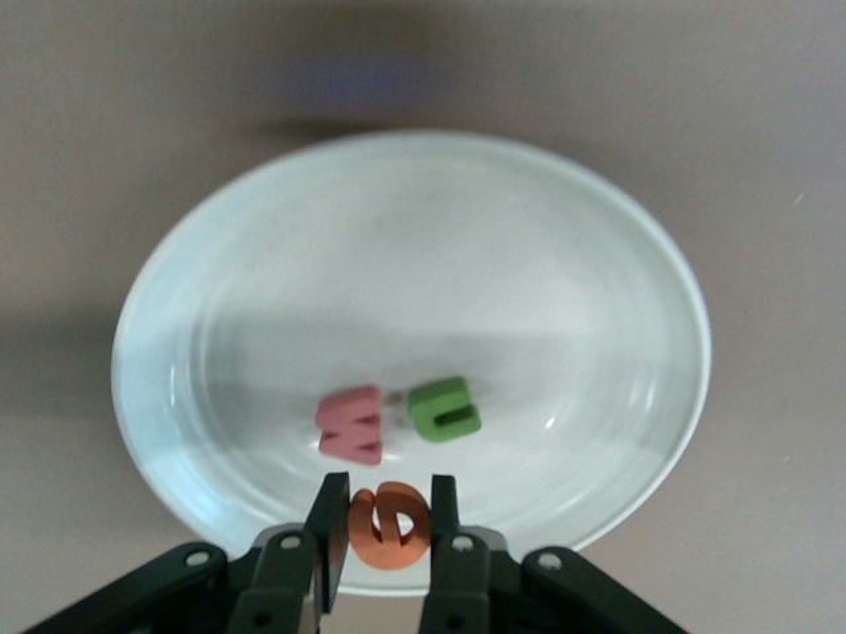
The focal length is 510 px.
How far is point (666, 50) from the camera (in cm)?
14.4
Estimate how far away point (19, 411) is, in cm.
19.3
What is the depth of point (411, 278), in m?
0.171
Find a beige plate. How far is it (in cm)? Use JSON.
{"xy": [397, 200], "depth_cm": 15.4}
